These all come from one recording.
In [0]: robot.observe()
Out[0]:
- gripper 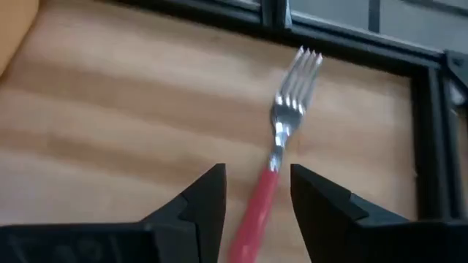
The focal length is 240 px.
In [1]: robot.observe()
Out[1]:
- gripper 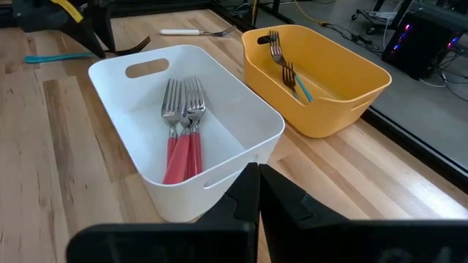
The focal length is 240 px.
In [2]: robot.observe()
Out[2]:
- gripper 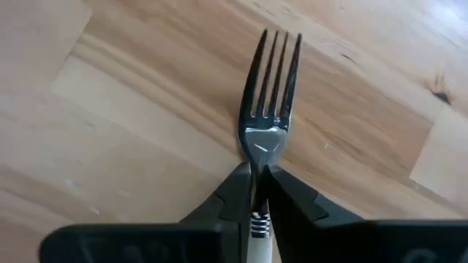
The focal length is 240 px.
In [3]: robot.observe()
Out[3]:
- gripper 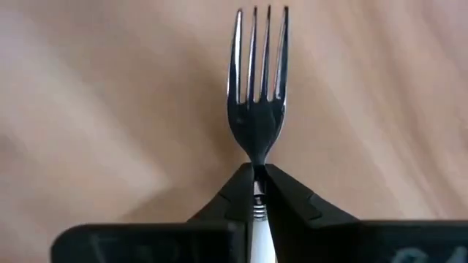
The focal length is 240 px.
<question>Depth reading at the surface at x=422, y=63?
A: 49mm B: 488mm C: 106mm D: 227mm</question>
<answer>C</answer>
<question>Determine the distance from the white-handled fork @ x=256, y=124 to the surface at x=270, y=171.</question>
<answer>20mm</answer>
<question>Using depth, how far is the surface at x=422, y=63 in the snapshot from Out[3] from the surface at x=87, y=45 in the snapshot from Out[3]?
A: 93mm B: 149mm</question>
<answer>B</answer>
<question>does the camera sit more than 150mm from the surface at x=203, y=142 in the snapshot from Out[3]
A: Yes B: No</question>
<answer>B</answer>
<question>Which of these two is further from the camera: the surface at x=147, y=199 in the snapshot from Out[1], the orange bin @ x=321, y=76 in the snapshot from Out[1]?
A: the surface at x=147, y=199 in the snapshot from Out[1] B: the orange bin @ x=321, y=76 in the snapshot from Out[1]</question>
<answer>B</answer>
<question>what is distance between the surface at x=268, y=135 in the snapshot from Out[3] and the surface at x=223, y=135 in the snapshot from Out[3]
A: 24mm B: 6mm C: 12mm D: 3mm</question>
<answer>A</answer>
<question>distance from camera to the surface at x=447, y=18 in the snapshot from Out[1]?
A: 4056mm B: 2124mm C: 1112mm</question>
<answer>B</answer>
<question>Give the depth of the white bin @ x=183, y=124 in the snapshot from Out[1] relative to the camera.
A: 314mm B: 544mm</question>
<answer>A</answer>
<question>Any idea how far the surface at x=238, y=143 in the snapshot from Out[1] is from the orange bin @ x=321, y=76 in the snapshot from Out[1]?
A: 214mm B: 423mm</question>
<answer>A</answer>
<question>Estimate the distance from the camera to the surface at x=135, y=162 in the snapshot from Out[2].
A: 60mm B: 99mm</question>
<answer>B</answer>
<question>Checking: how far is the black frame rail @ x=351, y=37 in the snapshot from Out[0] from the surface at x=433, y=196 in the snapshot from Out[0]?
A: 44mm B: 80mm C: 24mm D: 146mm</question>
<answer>D</answer>
